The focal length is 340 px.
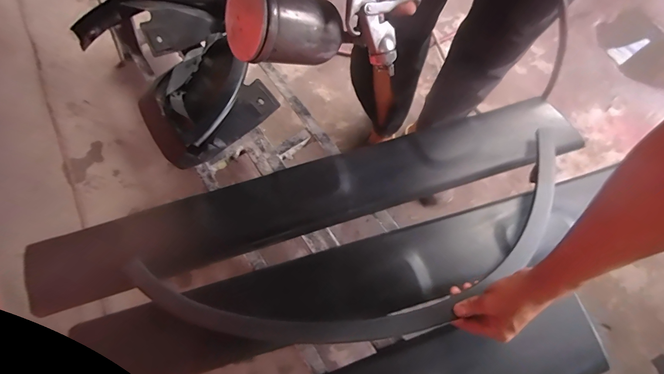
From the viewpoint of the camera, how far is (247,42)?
323 mm

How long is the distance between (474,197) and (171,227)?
800 mm

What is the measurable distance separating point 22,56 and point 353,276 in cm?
141.1

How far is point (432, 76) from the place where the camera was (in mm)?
1143

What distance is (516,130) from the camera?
2.152ft

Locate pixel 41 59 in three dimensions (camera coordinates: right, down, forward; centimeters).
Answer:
(-104.1, -45.4, 120.0)

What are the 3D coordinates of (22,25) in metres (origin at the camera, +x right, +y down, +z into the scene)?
(-1.101, -0.575, 1.192)

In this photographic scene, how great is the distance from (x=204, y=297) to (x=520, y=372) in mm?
510

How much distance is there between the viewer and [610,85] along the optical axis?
1120 millimetres

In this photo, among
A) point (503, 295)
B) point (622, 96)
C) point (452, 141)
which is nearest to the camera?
point (503, 295)

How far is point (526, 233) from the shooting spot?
53.4 cm

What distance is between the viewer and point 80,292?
59.4 centimetres

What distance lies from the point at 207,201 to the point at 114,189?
1.876 ft

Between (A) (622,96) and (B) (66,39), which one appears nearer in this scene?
(A) (622,96)

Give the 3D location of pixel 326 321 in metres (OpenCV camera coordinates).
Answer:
(-0.008, 0.202, 0.504)

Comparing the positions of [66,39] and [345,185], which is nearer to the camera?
[345,185]

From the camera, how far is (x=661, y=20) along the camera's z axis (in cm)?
125.5

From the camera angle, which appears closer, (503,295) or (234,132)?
(503,295)

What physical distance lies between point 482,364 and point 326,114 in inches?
31.73

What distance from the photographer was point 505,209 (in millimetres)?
598

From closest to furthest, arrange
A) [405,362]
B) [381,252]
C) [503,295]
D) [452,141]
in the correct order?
[503,295]
[405,362]
[381,252]
[452,141]

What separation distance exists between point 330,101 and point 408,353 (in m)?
0.81

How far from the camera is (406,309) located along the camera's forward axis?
53.5cm
